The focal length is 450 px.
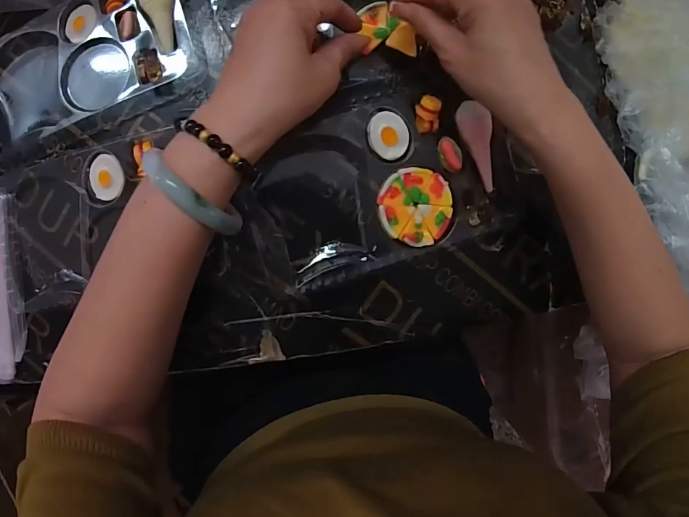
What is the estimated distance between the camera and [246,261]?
0.327m

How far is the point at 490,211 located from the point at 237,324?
0.702 feet

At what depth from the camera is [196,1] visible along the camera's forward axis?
11.82 inches

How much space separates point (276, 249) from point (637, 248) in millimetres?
254

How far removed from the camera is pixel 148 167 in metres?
0.220

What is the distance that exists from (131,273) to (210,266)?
4.54 inches

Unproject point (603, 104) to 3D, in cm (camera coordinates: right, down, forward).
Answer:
(23.5, -13.9, 33.6)

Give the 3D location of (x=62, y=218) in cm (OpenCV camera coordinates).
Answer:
(-22.9, -3.4, 30.9)

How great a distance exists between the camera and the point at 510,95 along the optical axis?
0.222m

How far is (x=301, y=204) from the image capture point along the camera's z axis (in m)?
0.325

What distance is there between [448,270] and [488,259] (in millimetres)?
34

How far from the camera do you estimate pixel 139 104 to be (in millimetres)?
303

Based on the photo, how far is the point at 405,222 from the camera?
0.315 metres

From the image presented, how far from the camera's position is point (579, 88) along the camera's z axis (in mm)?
332

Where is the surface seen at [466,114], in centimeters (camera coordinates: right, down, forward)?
(9.2, -10.7, 31.2)

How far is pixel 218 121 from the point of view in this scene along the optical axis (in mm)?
223
